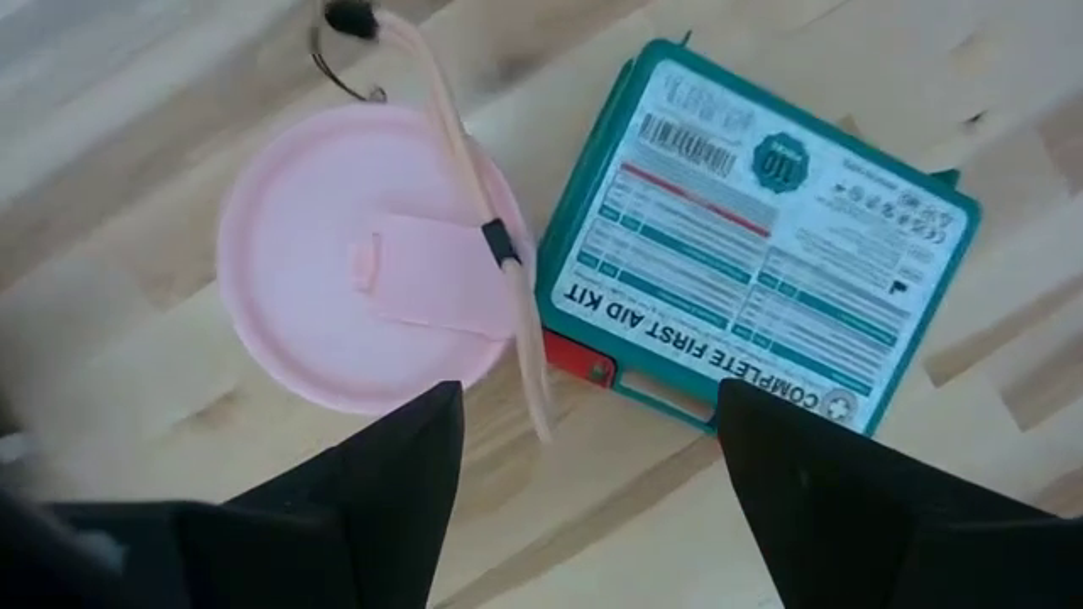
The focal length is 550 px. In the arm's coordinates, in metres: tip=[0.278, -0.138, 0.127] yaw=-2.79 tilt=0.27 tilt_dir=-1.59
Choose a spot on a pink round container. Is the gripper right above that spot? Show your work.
Pink round container: pixel (368, 256)
Going straight down, the gripper lands at: (548, 336)
Error right in the image ≈ -0.056 m
Error up in the image ≈ 0.030 m
Image right, in the arm's axes = (cos(yaw), sin(yaw)) = (cos(-2.79), sin(-2.79)) = (-0.939, -0.344)
Image up, in the arm's axes = (-sin(yaw), cos(yaw)) = (0.344, -0.939)
Move = error right * image right + error up * image up = -0.056 * (-0.939, -0.344) + 0.030 * (0.344, -0.939) = (0.063, -0.009) m
New position = tip + move = (0.278, -0.138) + (0.063, -0.009) = (0.341, -0.147) m
Distance to move = sqrt(0.063^2 + (-0.009)^2) = 0.064 m
Lined up (within 0.02 m)? 0.064 >= 0.02, so no
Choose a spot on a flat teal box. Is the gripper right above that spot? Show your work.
Flat teal box: pixel (765, 242)
Going straight down, the gripper lands at: (548, 336)
Error right in the image ≈ 0.079 m
Error up in the image ≈ 0.035 m
Image right, in the arm's axes = (cos(yaw), sin(yaw)) = (cos(-2.79), sin(-2.79)) = (-0.939, -0.344)
Image up, in the arm's axes = (-sin(yaw), cos(yaw)) = (0.344, -0.939)
Move = error right * image right + error up * image up = 0.079 * (-0.939, -0.344) + 0.035 * (0.344, -0.939) = (-0.062, -0.060) m
New position = tip + move = (0.278, -0.138) + (-0.062, -0.060) = (0.216, -0.198) m
Distance to move = sqrt((-0.062)^2 + (-0.060)^2) = 0.086 m
Lined up (within 0.02 m)? 0.086 >= 0.02, so no
